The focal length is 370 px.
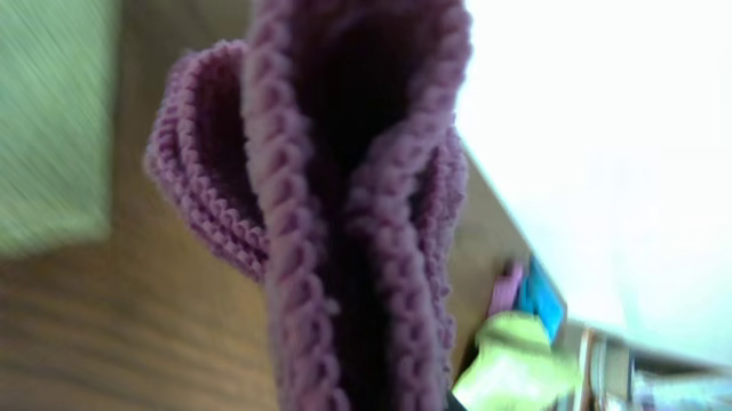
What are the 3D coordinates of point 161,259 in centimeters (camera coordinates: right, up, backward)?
(-10.8, -2.8, -19.1)

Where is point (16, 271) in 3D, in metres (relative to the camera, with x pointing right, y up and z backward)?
(-0.143, -0.026, -0.149)

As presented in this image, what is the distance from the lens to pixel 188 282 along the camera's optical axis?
0.664 ft

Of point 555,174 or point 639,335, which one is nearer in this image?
point 555,174

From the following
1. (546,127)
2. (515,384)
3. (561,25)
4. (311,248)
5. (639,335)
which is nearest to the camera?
(311,248)

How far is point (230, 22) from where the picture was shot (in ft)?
0.71

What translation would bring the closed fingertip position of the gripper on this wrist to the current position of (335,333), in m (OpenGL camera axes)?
(-0.005, 0.012, 0.032)

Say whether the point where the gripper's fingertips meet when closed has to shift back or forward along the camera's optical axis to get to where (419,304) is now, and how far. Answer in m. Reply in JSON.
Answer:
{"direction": "back", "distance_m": 0.029}

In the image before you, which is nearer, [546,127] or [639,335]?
[546,127]

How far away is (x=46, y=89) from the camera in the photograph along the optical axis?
12.9 centimetres

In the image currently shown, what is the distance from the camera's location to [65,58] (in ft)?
0.44

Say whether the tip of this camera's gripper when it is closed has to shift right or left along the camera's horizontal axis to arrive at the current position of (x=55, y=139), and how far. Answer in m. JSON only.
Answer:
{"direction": "left", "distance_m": 0.112}

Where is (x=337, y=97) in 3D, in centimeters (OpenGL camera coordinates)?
(-0.7, 2.4, -8.4)

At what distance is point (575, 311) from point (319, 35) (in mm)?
1159

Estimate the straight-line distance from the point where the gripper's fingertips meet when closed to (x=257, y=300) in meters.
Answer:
0.16

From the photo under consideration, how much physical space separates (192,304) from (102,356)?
4.5 centimetres

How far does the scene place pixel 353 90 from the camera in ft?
0.28

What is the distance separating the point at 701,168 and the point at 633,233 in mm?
187

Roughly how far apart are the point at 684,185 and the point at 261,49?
0.59 metres

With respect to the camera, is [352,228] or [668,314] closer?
[352,228]

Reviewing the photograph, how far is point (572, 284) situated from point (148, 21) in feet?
3.04

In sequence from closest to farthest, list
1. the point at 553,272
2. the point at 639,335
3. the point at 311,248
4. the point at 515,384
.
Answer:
the point at 311,248, the point at 515,384, the point at 553,272, the point at 639,335

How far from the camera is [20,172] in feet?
0.41

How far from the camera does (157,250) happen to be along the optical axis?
18.9 centimetres

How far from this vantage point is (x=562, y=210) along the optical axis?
584 millimetres

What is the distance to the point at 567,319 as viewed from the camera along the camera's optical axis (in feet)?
3.59

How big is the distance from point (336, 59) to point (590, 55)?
0.35m
